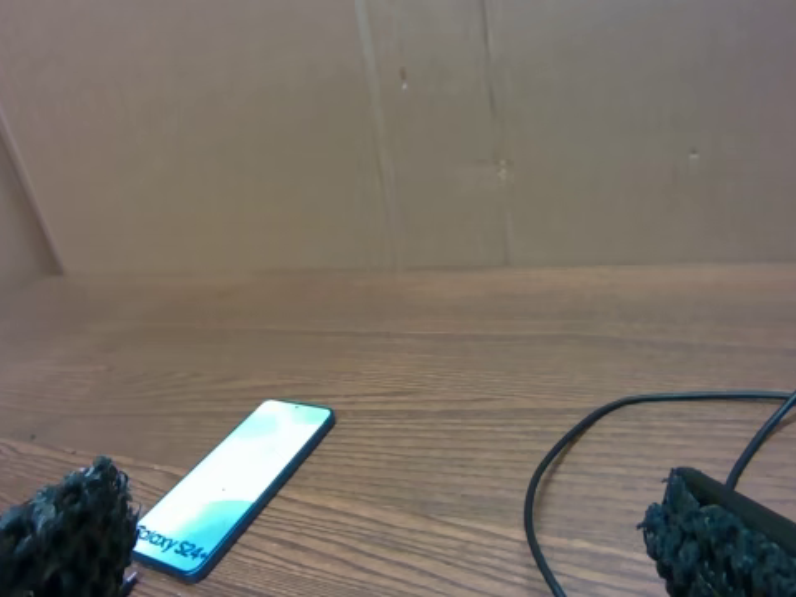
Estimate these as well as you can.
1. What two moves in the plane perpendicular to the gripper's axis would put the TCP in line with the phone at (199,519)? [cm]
Left 13.4 cm and down 20.7 cm.
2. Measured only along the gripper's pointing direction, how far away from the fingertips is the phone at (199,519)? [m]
0.184 m.
